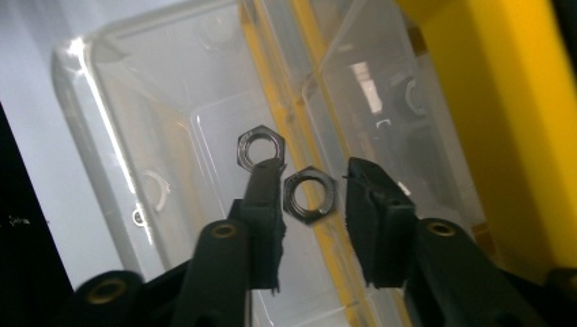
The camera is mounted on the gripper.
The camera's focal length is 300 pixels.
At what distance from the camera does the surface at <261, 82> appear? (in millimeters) 351mm
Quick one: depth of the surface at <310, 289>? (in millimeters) 361mm
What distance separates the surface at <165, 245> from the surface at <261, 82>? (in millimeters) 223mm
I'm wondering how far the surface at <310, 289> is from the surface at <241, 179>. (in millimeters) 159mm
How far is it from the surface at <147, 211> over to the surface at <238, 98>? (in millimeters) 170mm
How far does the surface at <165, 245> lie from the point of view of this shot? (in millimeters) 345mm
